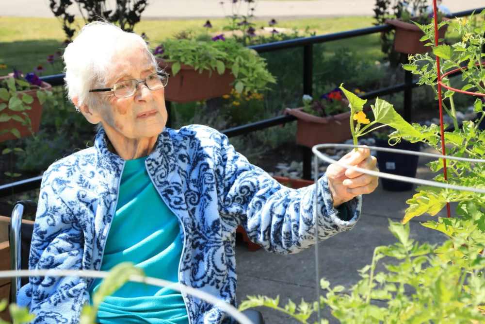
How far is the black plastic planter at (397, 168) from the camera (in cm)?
475.4
